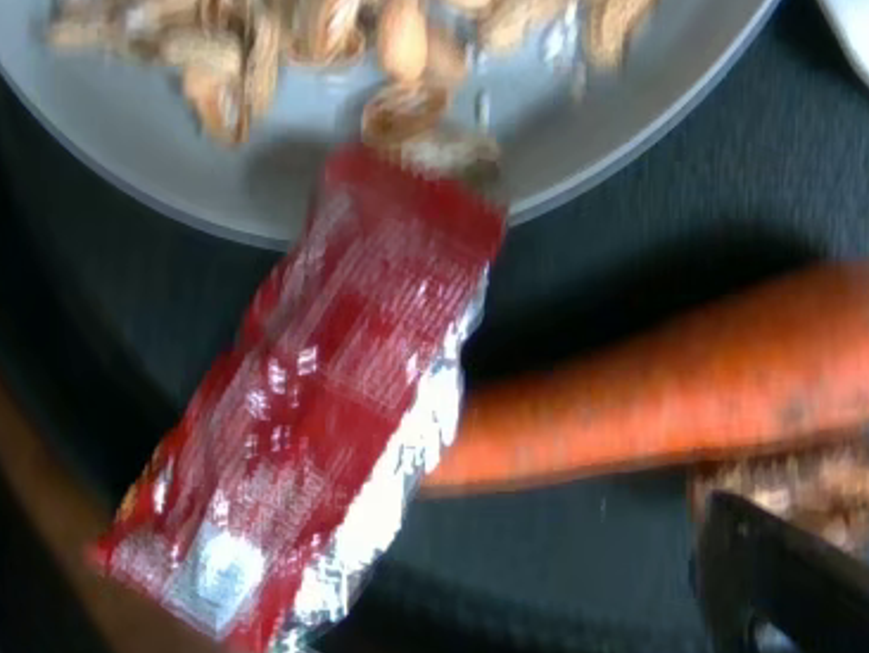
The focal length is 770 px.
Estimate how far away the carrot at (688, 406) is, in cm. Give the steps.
Actual size ≈ 2.9 cm
Endpoints: (664, 326), (704, 458)
Apparent size = √((704 − 664)² + (458 − 326)²) = 138 px
Depth = focal length × actual size / apparent size = 770 × 2.9 / 138 = 16.2 cm
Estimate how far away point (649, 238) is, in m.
0.175
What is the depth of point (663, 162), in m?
0.171
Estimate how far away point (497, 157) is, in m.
0.175
